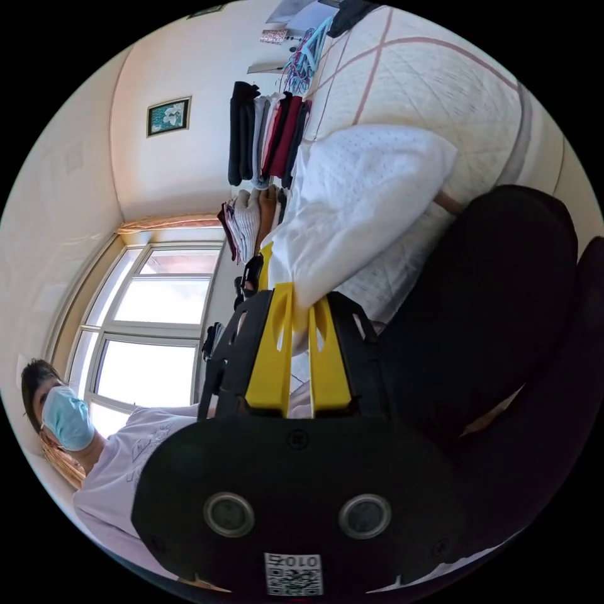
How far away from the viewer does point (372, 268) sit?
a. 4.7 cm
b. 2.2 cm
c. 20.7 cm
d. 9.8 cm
c
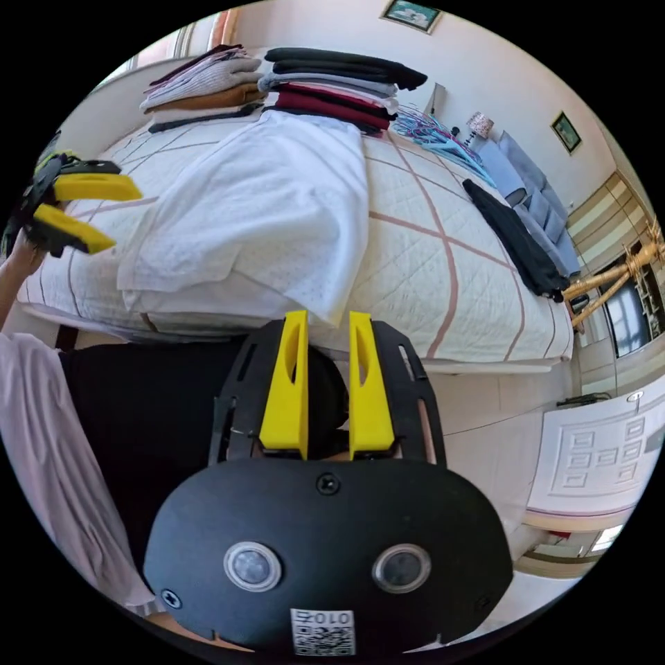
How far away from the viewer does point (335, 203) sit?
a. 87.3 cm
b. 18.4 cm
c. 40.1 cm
b
